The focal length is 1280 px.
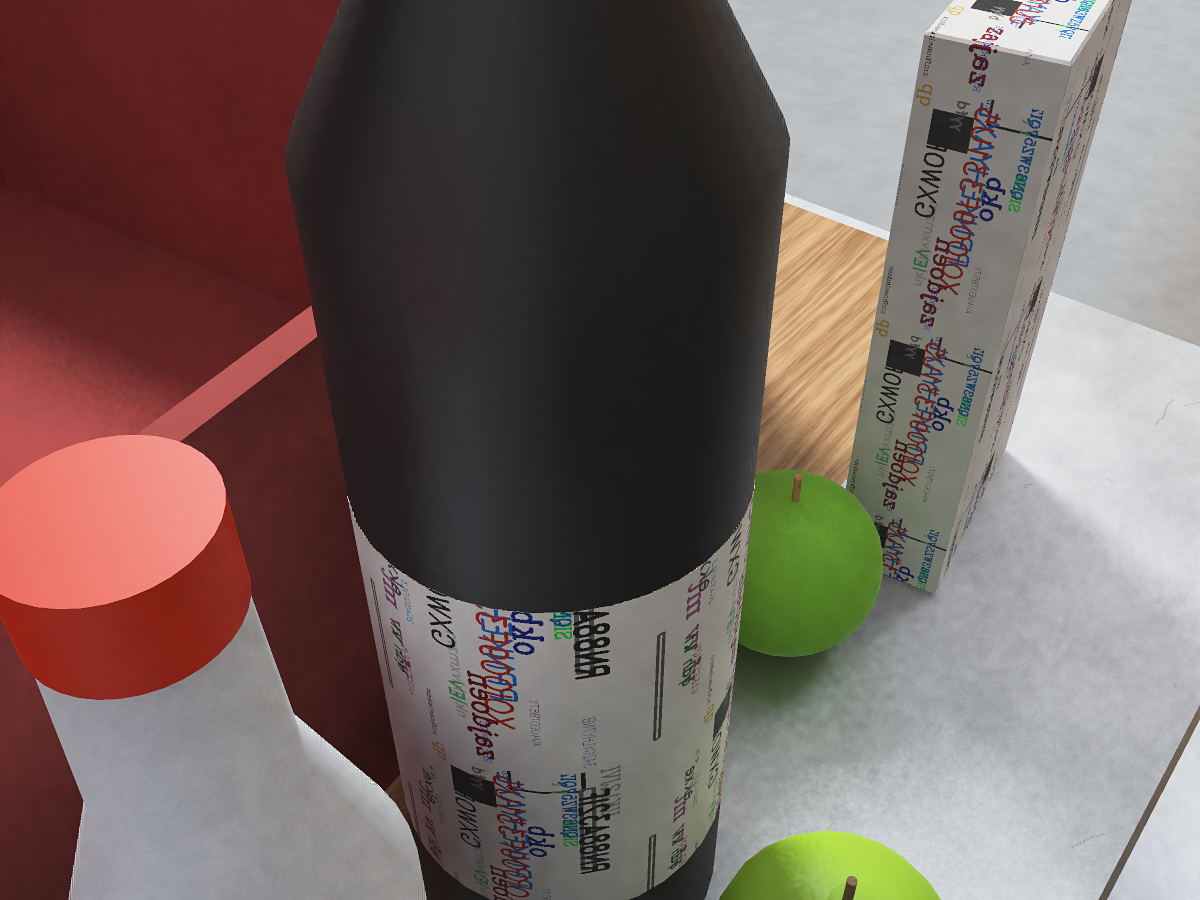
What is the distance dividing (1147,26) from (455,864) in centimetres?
319.1

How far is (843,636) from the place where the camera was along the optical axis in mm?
411

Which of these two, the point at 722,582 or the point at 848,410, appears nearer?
the point at 722,582

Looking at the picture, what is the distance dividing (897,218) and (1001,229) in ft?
0.10

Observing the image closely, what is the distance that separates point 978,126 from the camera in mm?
340

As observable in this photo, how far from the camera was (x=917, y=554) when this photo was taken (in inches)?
17.51

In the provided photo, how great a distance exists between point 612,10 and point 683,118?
19 mm

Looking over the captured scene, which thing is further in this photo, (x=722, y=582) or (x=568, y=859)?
(x=568, y=859)

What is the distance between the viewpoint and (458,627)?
9.95 inches

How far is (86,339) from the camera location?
560 millimetres

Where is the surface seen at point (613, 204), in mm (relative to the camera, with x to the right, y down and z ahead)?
(2, -37, 192)

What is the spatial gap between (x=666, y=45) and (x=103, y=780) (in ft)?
0.43

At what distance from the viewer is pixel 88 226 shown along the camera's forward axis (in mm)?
627

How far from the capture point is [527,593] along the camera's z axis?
24.1 centimetres

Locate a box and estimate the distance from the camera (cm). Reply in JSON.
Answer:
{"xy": [973, 259], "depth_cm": 36.5}

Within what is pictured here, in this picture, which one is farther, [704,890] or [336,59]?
[704,890]

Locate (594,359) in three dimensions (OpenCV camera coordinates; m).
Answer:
(-0.001, -0.014, 0.205)

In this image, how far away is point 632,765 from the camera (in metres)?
0.28
